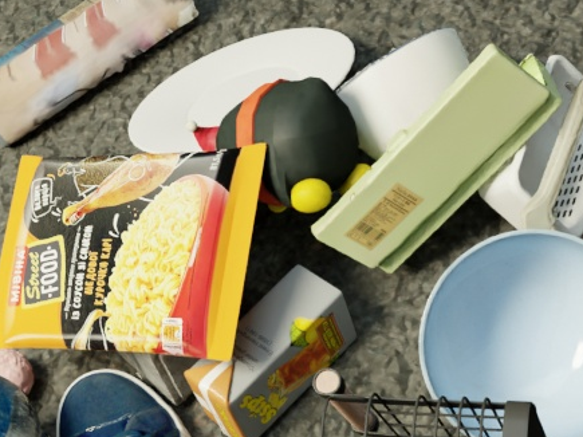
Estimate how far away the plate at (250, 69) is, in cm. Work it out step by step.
Edge pixels: (128, 136), (347, 36)
True size ≈ 21.0 cm
Apparent size = √((347 − 128)² + (136 − 36)²) = 241 px
Focal length ≈ 1230 px
Depth = focal length × true size ÷ apparent size = 1230 × 21.0 ÷ 241 = 107.2 cm
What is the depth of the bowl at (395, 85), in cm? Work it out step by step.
Edge pixels: (356, 124), (458, 34)
True size ≈ 10.6 cm
Apparent size = √((458 − 356)² + (124 − 34)²) = 136 px
Depth = focal length × true size ÷ apparent size = 1230 × 10.6 ÷ 136 = 95.9 cm
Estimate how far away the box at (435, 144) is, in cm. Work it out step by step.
Edge pixels: (537, 61), (347, 256)
True size ≈ 19.9 cm
Apparent size = √((537 − 347)² + (256 − 61)²) = 272 px
Depth = focal length × true size ÷ apparent size = 1230 × 19.9 ÷ 272 = 90.0 cm
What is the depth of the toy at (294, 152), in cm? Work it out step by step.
Edge pixels: (209, 151), (320, 78)
True size ≈ 10.1 cm
Apparent size = √((320 − 209)² + (151 − 78)²) = 133 px
Depth = focal length × true size ÷ apparent size = 1230 × 10.1 ÷ 133 = 93.4 cm
